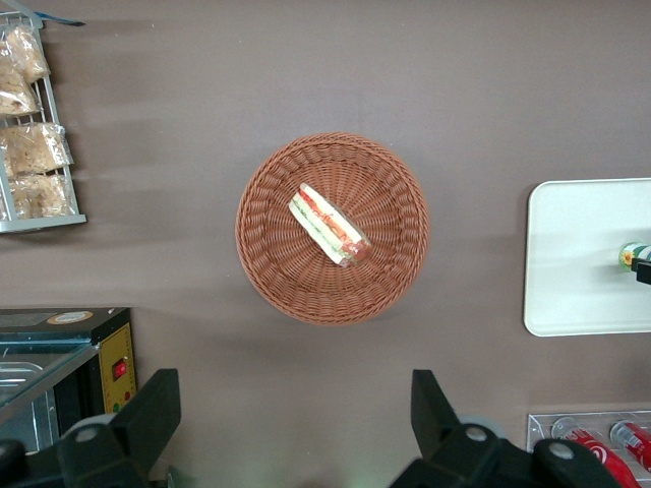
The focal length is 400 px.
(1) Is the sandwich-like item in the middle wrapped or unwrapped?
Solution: Wrapped in clear plastic
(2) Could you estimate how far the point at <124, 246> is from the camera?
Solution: 62.2 cm
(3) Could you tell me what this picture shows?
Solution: A robot's view of a grey-brown surface with a wrapped sandwich-like item in a round wicker basket, surrounded by a white tray, a rack of bagged food, a black and yellow appliance and red drinks.
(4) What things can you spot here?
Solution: Wicker basket, wrapped sandwich-like item, white tray, bagged food on a rack, black and yellow appliance, red drinks, black gripper parts
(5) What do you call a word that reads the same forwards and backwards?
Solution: A word that reads the same both ways is called a palindrome.
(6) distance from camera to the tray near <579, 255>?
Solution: 63.5 cm
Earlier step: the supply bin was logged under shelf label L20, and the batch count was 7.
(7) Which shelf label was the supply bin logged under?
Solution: The supply bin was logged under shelf label L20.
